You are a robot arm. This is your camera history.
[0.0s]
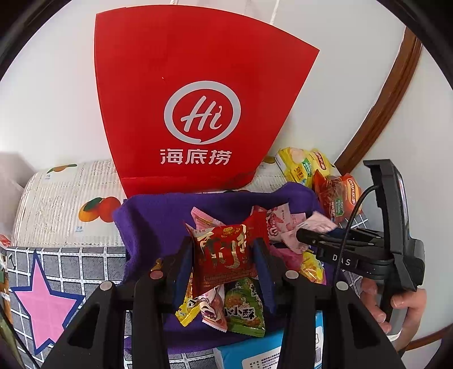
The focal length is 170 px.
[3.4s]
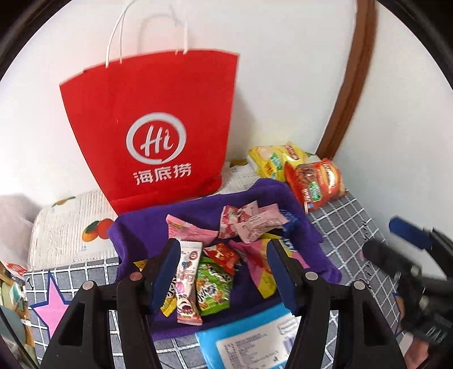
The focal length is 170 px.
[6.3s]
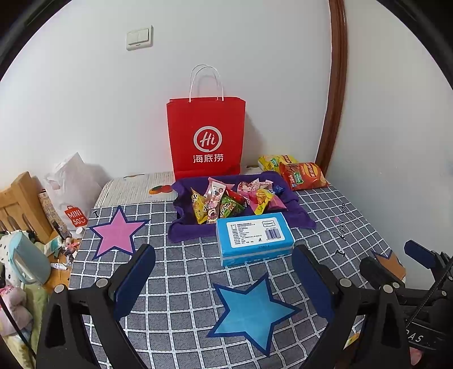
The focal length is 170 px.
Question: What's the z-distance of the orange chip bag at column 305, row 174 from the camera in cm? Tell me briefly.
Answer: Looks like 57 cm.

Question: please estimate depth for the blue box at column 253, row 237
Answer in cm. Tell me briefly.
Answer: Roughly 34 cm.

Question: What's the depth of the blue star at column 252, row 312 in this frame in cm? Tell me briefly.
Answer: About 26 cm from the camera.

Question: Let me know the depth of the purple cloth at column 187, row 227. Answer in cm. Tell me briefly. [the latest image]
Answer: About 39 cm.

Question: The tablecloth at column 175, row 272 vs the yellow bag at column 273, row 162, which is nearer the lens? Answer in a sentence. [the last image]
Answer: That would be the tablecloth.

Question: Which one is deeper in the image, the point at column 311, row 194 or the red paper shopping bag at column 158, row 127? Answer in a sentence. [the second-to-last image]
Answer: The point at column 311, row 194 lies farther out.

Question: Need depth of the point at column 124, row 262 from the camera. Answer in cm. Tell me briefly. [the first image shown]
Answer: Roughly 20 cm.

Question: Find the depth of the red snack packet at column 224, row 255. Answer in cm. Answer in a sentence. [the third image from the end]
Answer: The red snack packet at column 224, row 255 sits about 11 cm away.

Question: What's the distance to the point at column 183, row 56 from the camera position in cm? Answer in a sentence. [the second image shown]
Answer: The point at column 183, row 56 sits about 15 cm away.

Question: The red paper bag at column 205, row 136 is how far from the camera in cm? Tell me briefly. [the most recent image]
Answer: Approximately 49 cm.

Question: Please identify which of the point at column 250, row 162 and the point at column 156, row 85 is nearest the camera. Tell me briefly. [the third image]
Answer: Closer: the point at column 156, row 85

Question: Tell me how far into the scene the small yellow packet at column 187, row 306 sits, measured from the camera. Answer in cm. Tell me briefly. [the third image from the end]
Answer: Around 17 cm.

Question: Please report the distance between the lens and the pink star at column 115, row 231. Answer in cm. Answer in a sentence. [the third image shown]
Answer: It's roughly 40 cm from the lens.

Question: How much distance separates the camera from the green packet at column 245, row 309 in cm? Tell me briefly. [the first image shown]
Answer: 17 cm from the camera.

